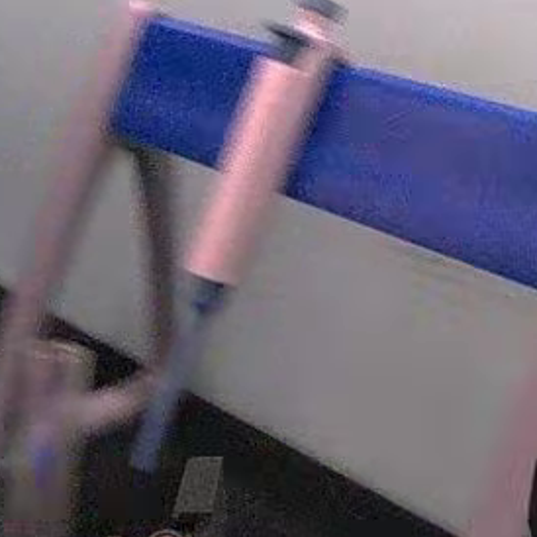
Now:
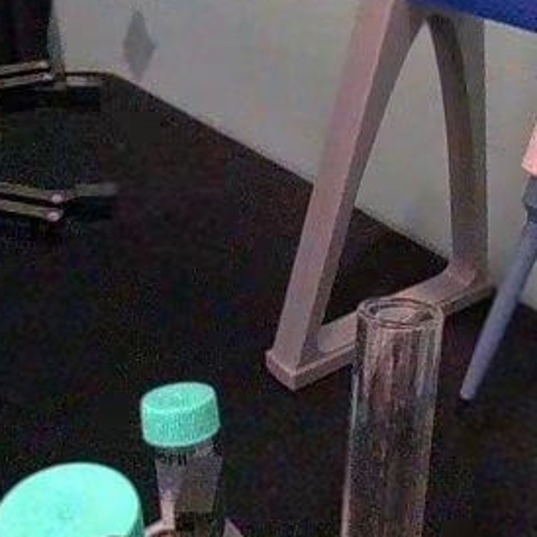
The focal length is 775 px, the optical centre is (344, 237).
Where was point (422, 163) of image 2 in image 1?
[124, 279]
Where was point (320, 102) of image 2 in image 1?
[31, 219]
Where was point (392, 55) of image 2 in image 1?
[94, 178]
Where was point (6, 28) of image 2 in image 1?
out of view
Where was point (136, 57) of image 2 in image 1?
out of view
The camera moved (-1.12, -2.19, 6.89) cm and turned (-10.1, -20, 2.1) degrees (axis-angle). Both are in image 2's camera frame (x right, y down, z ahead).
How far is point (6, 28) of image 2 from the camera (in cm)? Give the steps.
In image 1: out of view, so can't triangulate
Estimated depth ≈ 93.0 cm
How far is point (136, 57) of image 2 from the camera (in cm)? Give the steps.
In image 1: out of view, so can't triangulate
Estimated depth ≈ 82.4 cm
